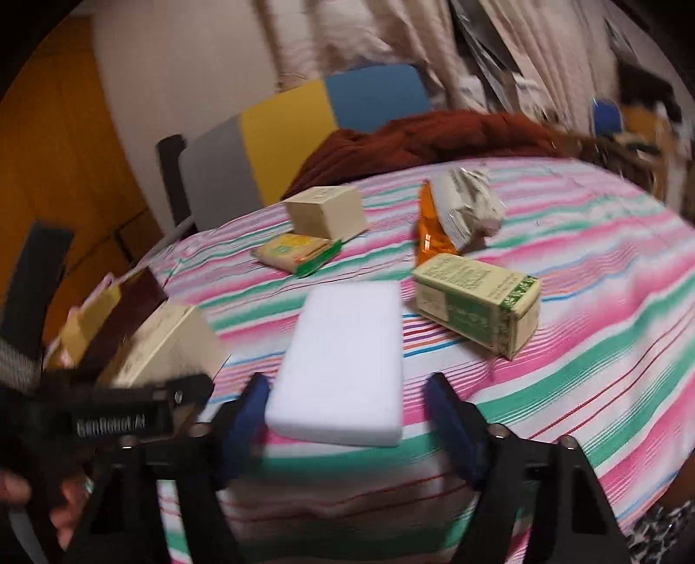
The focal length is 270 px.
Operator: Quick check: width of the white sponge at pixel <347, 359> in centimeters? Answer in a sentence.
Robot: It measures about 5.9 cm.
Operator: In the actual world, the white sponge at pixel <347, 359> is how far from the green-and-cream box at pixel <478, 308> in centimeters? Answer in a sentence.
Robot: It comes to 6.7 cm.
Operator: How far away does the white sponge at pixel <347, 359> sit from the point where this was shot in centimeters? Answer in a sentence.
Robot: Its depth is about 12.1 cm.
